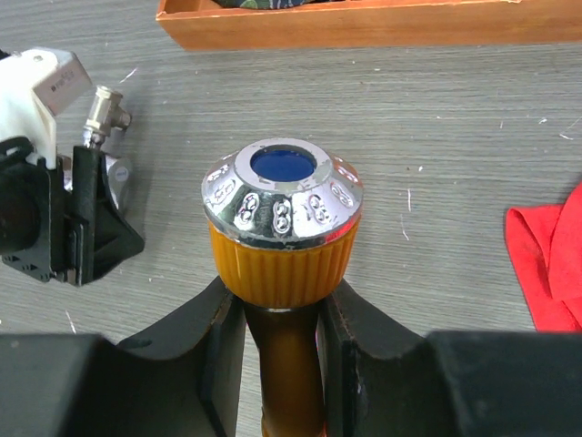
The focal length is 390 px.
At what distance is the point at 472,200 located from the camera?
0.28m

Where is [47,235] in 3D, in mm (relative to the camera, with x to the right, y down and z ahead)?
(-161, 11, 256)

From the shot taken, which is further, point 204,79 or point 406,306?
point 204,79

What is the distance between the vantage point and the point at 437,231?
0.28 metres

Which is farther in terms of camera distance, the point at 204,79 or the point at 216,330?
the point at 204,79

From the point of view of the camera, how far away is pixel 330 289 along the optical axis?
104 mm

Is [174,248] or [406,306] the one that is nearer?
[406,306]

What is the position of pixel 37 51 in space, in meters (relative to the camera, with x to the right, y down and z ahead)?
(-0.157, -0.104, 0.241)

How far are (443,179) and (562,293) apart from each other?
10.4cm

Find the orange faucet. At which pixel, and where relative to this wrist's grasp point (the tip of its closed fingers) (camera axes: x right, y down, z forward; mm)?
[282, 259], offset (2, -11, -60)

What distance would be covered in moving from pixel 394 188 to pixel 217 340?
0.796 feet

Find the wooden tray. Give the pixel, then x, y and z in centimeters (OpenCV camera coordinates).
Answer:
(389,27), at (7.4, -14.3, 29.7)

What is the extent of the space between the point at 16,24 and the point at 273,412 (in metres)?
0.58

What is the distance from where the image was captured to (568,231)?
0.802 feet

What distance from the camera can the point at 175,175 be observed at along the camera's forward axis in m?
0.36

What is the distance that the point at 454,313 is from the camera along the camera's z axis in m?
0.27

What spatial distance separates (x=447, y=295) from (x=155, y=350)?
245 mm

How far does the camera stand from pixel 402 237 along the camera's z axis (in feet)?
0.95

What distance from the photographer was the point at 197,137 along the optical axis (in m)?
0.36
